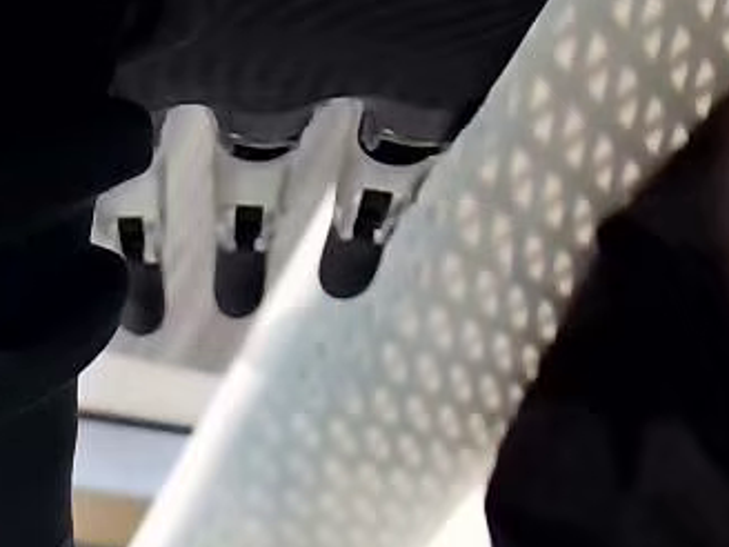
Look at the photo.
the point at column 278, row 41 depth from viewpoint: 8 centimeters.
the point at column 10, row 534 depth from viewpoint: 6 centimeters.
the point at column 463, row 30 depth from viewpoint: 8 centimeters.
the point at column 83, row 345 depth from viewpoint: 6 centimeters.
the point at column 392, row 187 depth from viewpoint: 14 centimeters.
